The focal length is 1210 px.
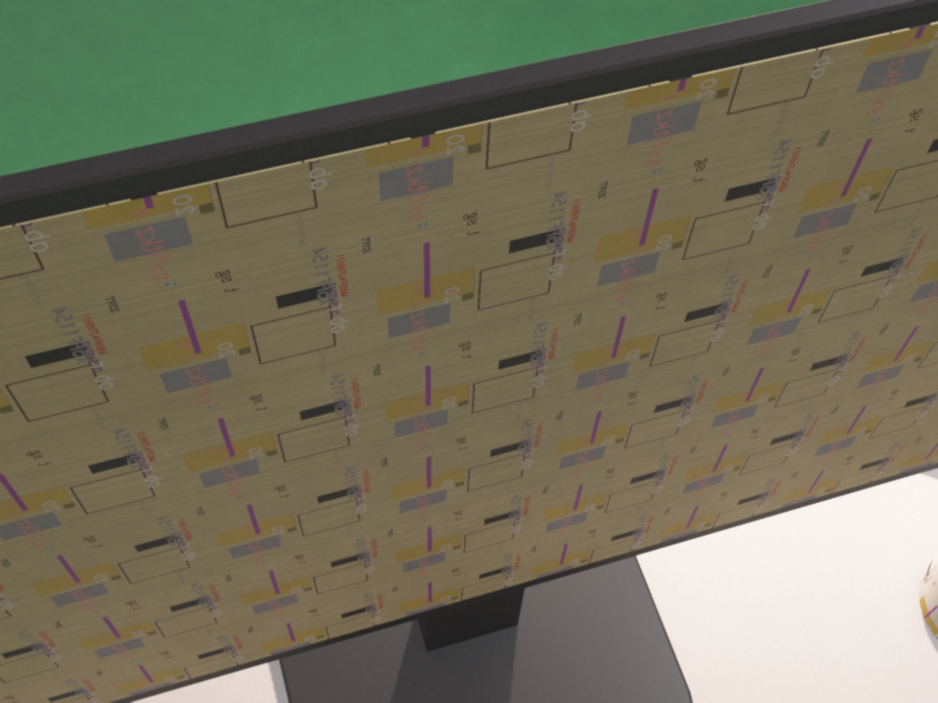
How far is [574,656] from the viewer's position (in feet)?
2.281

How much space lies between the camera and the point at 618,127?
1.032ft

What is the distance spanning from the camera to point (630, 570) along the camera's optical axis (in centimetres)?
72.3

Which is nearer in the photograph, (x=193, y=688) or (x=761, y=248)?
(x=761, y=248)

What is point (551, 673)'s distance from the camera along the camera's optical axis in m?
0.690

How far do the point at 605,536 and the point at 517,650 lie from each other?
14.3 cm

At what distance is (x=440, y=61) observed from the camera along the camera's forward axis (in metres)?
2.070

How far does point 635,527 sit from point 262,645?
18.7cm

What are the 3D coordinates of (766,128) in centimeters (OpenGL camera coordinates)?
(8.3, 6.2, -33.5)

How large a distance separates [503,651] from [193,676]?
0.193m

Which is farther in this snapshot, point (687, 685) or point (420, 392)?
point (687, 685)

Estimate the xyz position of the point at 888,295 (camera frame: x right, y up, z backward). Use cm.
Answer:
(15.7, 2.1, -45.1)

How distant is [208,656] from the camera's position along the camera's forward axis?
1.839 ft

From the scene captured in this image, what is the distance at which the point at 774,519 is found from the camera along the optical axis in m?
0.752

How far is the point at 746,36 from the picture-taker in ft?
0.990

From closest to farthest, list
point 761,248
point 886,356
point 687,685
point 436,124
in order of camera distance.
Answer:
point 436,124
point 761,248
point 886,356
point 687,685

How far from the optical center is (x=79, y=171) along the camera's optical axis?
27.5cm

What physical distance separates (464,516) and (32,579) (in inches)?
6.81

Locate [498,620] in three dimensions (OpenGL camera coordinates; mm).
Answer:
(17, -153, -684)

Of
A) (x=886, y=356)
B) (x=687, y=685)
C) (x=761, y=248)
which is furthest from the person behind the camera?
(x=687, y=685)

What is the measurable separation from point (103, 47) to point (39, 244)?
1923 mm

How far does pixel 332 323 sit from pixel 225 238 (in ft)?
0.186
